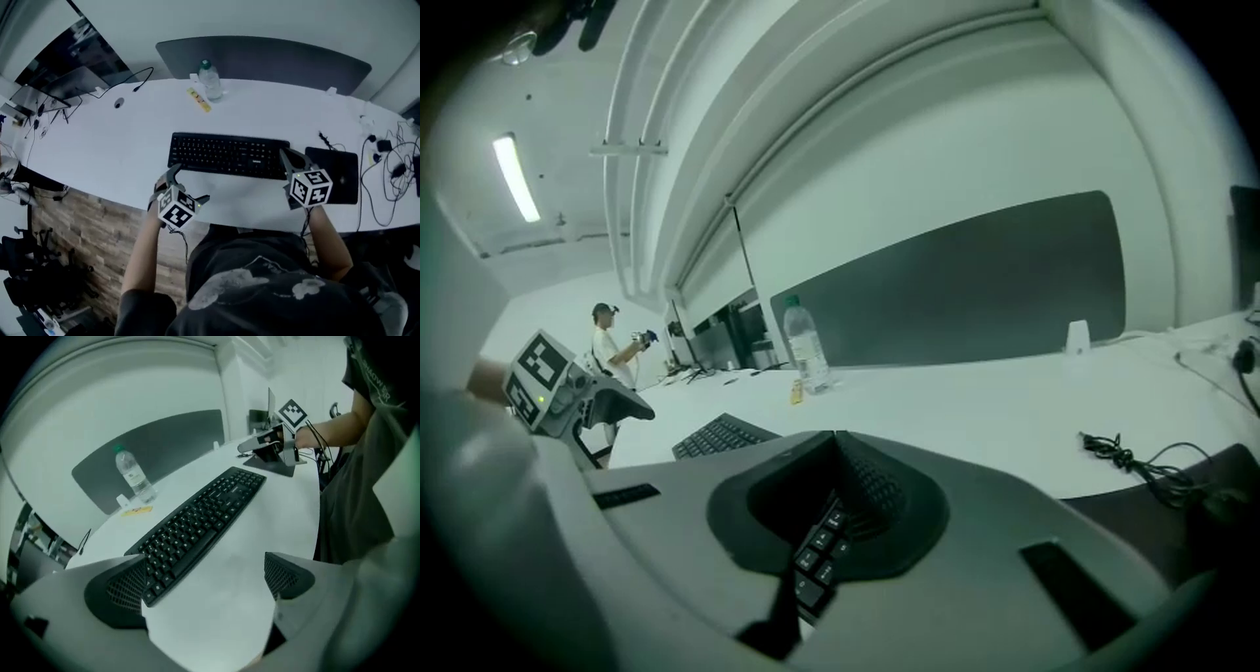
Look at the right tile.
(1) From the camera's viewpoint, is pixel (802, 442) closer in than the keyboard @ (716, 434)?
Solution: yes
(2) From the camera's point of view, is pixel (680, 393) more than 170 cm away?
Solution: no
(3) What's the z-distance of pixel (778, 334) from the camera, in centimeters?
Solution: 111.7 cm
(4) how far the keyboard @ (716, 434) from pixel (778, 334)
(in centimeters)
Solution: 83.3 cm
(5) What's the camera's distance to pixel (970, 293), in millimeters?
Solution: 298 mm
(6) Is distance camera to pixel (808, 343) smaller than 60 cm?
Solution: yes
